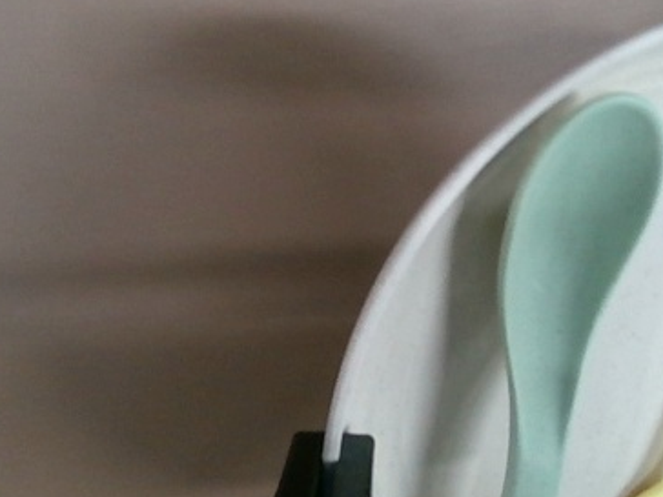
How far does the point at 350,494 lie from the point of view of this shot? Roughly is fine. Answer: 5 inches
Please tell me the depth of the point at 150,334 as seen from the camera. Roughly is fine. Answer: 12 inches
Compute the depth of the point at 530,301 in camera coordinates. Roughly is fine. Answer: 6 inches
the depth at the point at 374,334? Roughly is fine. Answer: 6 inches
